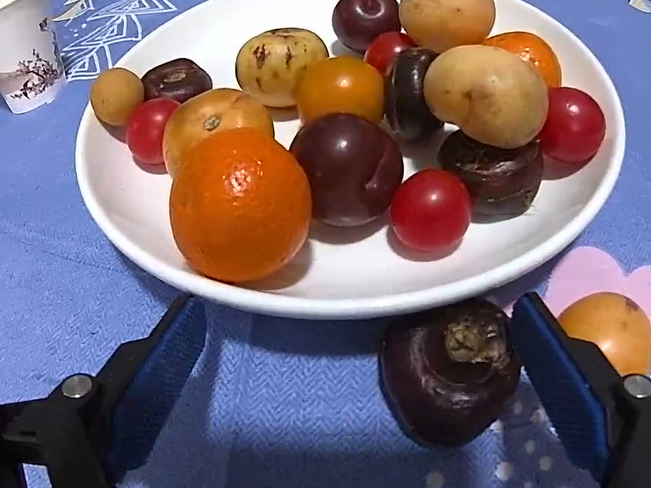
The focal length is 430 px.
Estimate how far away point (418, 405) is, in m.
0.104
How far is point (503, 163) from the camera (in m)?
0.145
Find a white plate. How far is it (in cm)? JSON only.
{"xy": [346, 272], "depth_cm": 14.2}
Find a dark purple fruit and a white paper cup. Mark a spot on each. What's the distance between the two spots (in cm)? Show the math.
Dark purple fruit: pixel (350, 163), depth ~ 13.4 cm
White paper cup: pixel (11, 34), depth ~ 19.7 cm
Difference in the image plane ~ 24.2 cm
Depth difference = 19.7 - 13.4 = 6.3 cm
Total distance = sqrt(difference in the image plane**2 + depth difference**2) = sqrt(24.2**2 + 6.3**2) = 25.0 cm
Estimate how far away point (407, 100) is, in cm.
16.2
